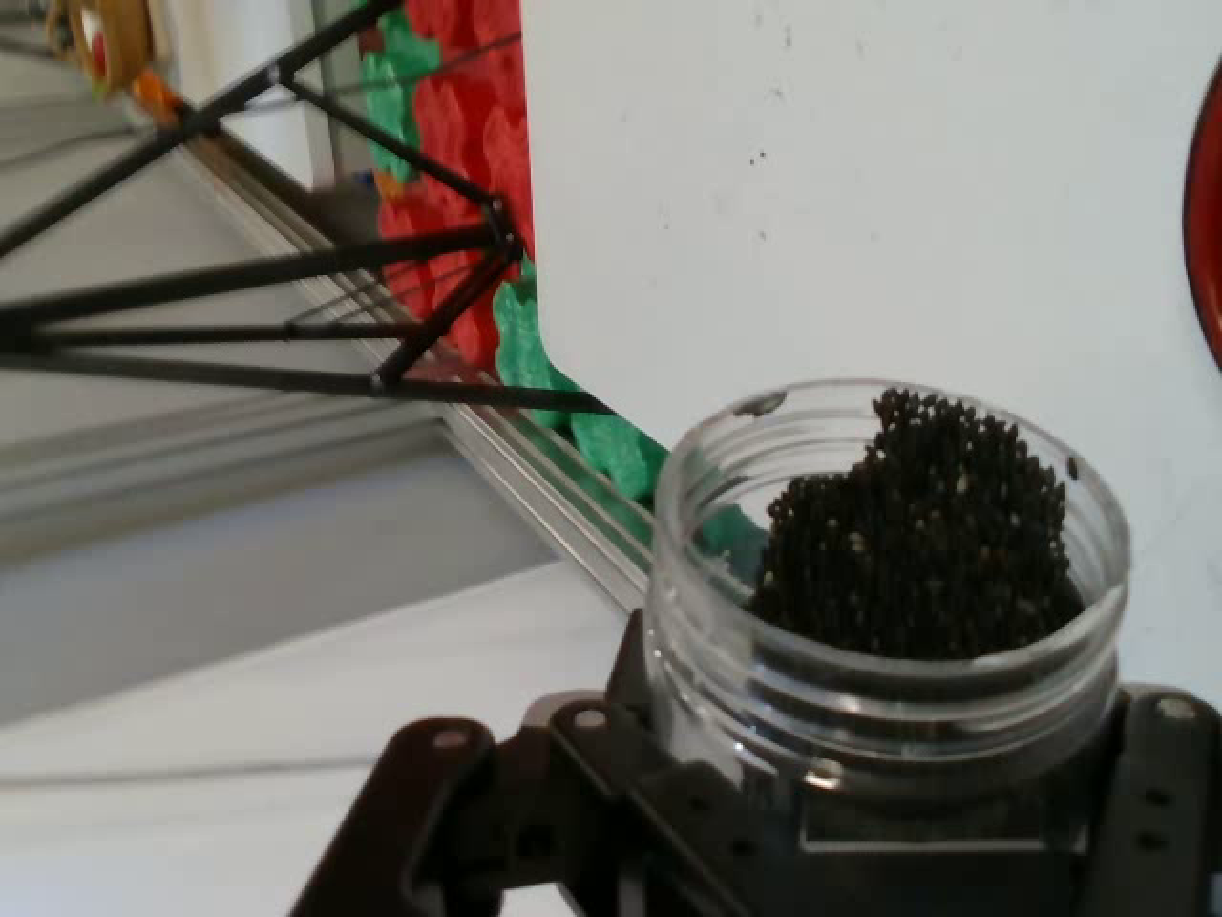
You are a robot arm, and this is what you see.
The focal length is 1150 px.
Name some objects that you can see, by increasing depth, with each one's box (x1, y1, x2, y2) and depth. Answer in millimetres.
1. red plate: [1184, 69, 1222, 369], 304 mm
2. black metal frame: [0, 0, 607, 413], 796 mm

